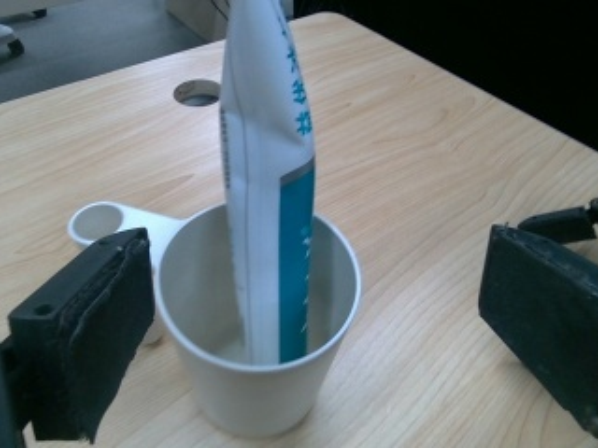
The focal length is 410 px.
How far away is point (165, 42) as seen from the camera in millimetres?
1693

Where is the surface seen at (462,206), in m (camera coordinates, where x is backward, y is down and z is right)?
(-0.317, -0.014, 0.124)

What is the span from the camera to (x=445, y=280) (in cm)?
27.2

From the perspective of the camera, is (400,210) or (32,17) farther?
(32,17)

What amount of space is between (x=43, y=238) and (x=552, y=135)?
433mm

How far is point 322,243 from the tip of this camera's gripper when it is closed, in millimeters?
58

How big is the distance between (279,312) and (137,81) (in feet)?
1.112

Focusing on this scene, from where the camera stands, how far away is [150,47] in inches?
65.13

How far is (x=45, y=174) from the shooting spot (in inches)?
12.10

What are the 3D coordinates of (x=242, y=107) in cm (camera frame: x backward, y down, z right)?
(-13.9, -4.0, -2.0)

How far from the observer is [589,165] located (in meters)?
0.359

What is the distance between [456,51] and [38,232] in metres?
1.273

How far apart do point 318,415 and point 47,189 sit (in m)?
0.253

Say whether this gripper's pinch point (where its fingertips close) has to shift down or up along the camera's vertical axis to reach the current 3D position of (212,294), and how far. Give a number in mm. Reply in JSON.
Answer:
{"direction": "down", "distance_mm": 26}

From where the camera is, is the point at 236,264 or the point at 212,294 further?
the point at 212,294

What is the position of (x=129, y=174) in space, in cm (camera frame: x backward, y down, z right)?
(-31.4, -3.9, -13.5)

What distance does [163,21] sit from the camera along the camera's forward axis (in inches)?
71.26

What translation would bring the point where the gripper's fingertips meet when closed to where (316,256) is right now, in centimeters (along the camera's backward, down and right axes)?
(-6.2, 0.7, 0.5)

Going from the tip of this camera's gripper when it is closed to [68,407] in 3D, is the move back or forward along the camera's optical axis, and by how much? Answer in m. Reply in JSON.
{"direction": "back", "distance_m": 0.051}

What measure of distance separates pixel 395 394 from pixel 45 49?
1936 millimetres

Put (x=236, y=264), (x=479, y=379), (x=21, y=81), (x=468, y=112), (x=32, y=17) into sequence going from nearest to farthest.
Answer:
(x=236, y=264), (x=479, y=379), (x=468, y=112), (x=21, y=81), (x=32, y=17)

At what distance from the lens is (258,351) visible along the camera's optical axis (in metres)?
0.169

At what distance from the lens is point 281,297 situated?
0.525 feet

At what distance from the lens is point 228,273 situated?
19.0 centimetres

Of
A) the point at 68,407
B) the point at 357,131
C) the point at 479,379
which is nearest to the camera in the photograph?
the point at 68,407

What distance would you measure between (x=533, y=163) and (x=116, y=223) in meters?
0.339

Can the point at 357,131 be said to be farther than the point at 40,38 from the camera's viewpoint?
No
